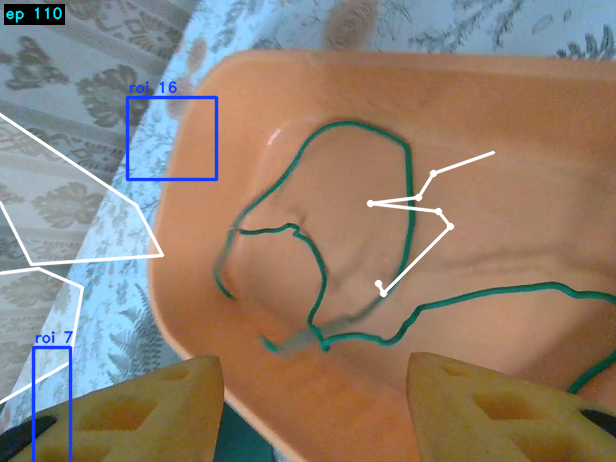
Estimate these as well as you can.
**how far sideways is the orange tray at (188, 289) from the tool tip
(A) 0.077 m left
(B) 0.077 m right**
(A)

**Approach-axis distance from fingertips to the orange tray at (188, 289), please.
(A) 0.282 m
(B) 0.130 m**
(B)

